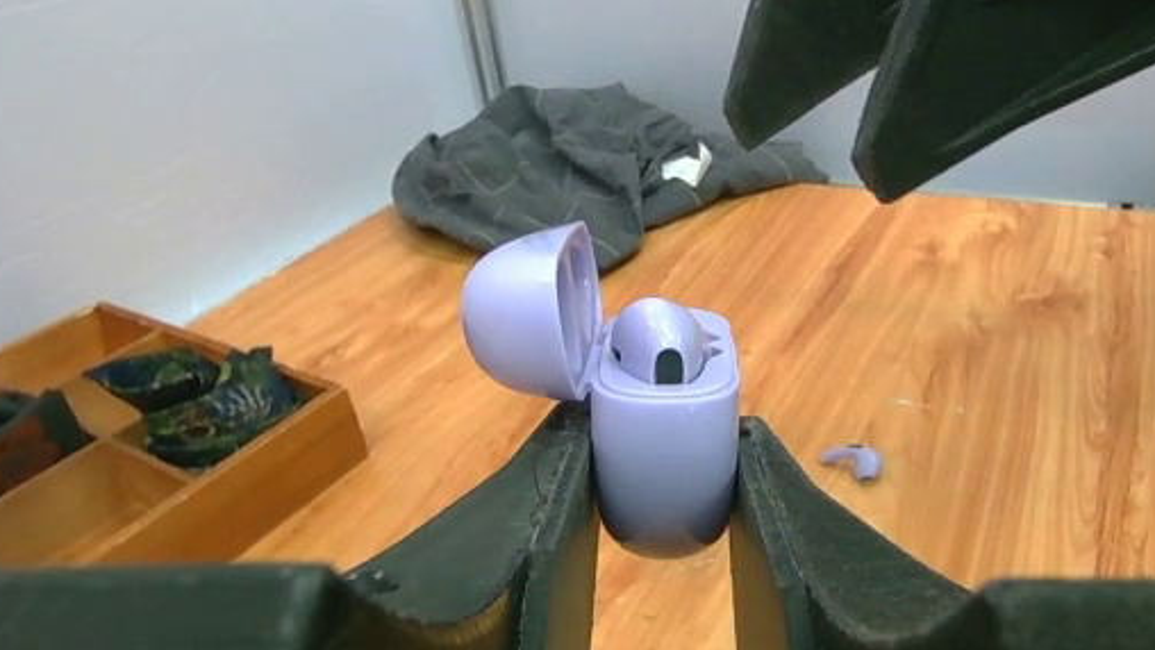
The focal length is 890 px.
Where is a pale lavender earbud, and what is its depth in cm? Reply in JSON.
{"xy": [660, 342], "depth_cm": 11.5}
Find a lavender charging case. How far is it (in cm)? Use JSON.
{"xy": [537, 330], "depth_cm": 11.2}
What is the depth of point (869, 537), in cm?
8.8
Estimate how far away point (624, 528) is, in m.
0.09
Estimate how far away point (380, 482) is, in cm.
48.7
